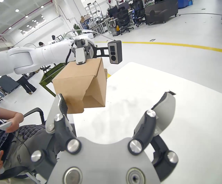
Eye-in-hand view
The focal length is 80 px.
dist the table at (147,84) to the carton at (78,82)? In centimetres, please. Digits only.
41.6

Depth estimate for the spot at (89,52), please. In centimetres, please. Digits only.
24.3

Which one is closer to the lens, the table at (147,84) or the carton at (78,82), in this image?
carton

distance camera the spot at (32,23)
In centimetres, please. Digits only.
416.0

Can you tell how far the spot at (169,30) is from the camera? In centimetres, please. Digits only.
192.2

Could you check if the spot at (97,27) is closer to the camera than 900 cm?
Yes

